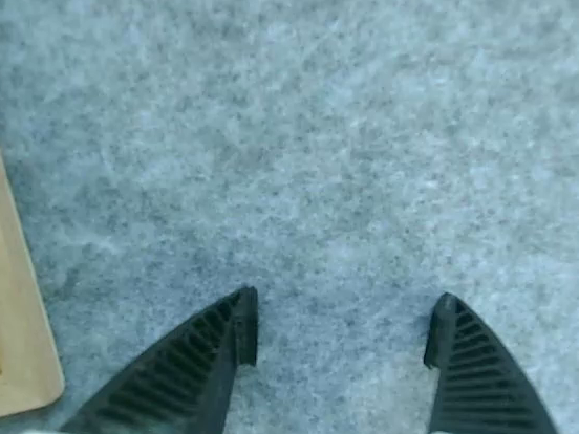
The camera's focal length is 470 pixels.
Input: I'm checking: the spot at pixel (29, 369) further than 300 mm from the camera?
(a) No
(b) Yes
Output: (a) No
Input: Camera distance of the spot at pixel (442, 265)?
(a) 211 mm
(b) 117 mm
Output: (b) 117 mm
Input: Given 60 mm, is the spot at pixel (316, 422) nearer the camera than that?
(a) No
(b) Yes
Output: (a) No
